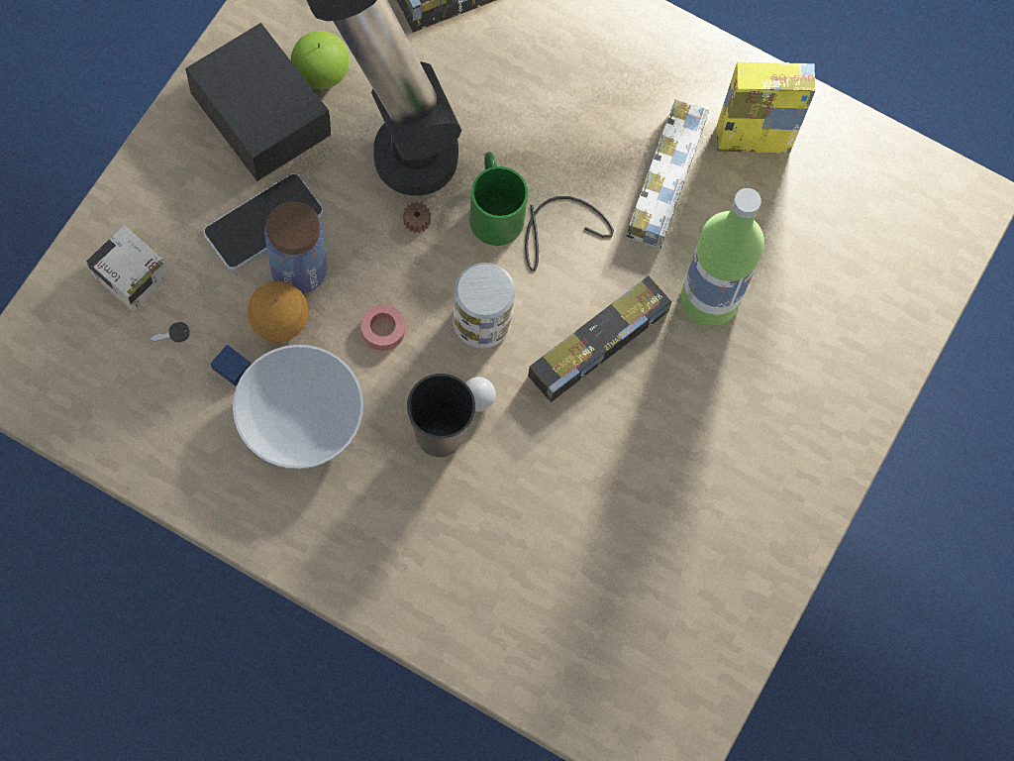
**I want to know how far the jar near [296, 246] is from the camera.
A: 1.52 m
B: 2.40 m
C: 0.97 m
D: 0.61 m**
B

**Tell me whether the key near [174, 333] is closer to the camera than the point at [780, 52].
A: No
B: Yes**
B

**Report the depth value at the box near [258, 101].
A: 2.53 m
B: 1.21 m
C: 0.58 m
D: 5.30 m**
A

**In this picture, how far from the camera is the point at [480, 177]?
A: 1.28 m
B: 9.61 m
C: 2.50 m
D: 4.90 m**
C

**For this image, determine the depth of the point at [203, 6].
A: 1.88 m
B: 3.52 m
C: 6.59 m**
B

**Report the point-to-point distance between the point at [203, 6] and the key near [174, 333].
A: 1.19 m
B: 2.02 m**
A

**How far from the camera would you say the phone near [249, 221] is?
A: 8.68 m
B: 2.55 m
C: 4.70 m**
B

